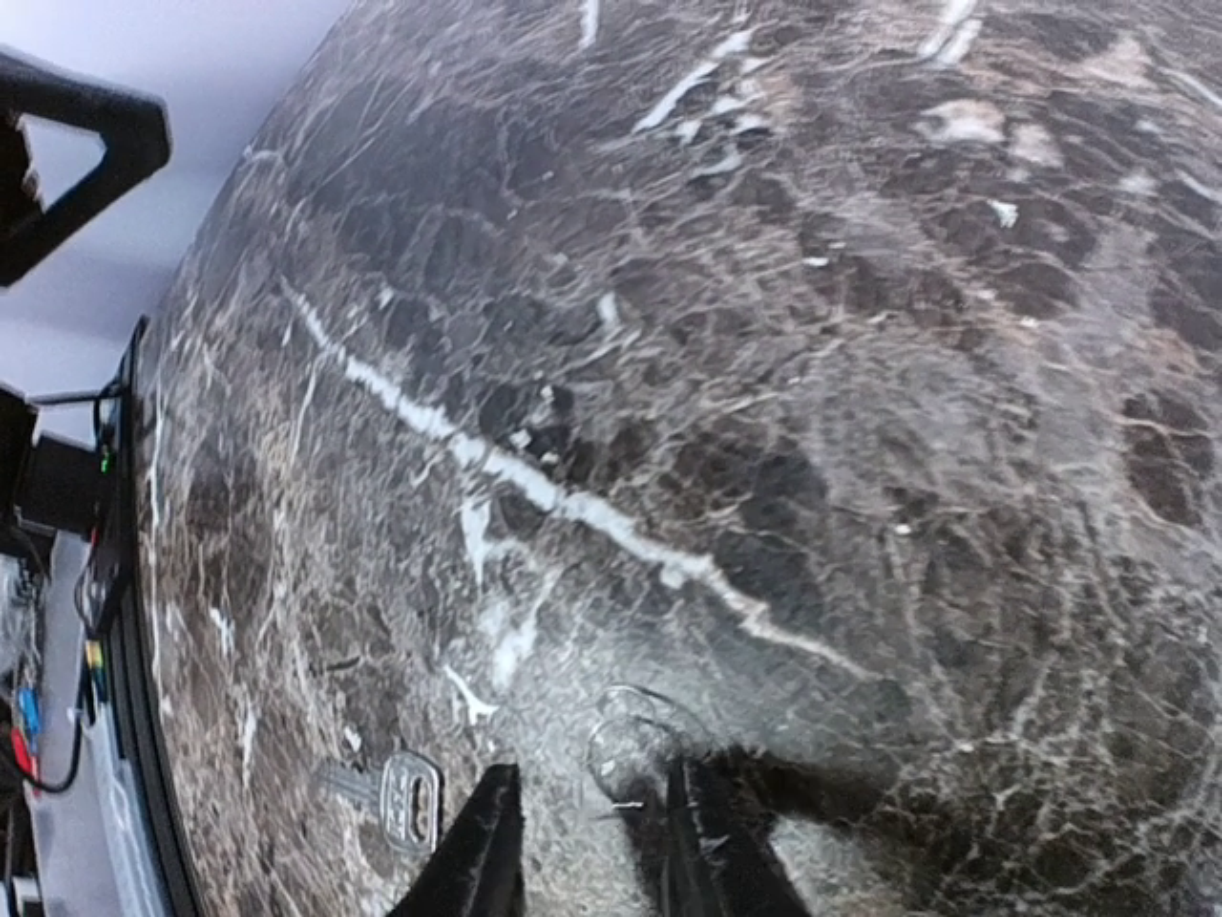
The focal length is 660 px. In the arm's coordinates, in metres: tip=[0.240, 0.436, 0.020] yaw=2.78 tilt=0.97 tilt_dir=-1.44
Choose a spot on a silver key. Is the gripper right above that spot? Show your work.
Silver key: at (401, 791)
Where the gripper would land: (632, 784)
Error right in the image ≈ -0.063 m
Error up in the image ≈ -0.009 m
Image right, in the arm's axes = (cos(yaw), sin(yaw)) = (cos(2.78), sin(2.78)) = (-0.935, 0.354)
Image up, in the arm's axes = (-sin(yaw), cos(yaw)) = (-0.354, -0.935)
Move = error right × image right + error up × image up = -0.063 × (-0.935, 0.354) + (-0.009) × (-0.354, -0.935) = (0.062, -0.014) m
Target = tip + move = (0.240, 0.436) + (0.062, -0.014) = (0.302, 0.422) m
Length of the move = √(0.062² + (-0.014)²) = 0.064 m
Lined up (within 0.02 m)? 0.064 ≥ 0.02, so no
